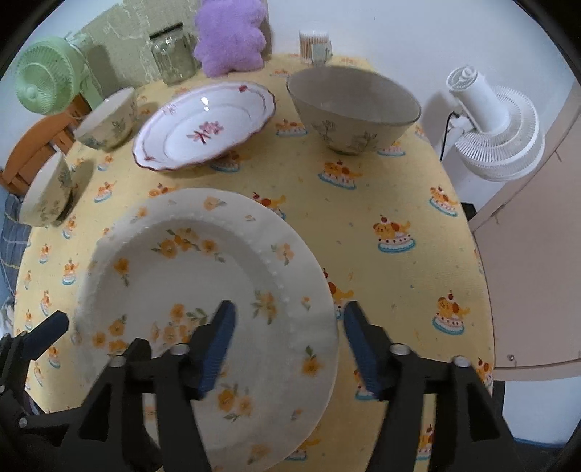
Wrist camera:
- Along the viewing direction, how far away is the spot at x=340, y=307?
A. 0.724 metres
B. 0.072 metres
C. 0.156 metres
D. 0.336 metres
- C
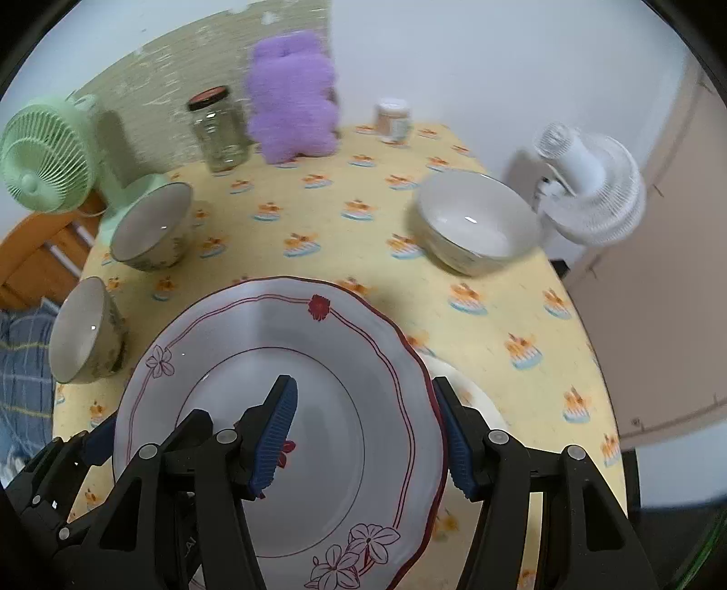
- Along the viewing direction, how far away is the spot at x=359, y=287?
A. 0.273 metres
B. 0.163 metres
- A
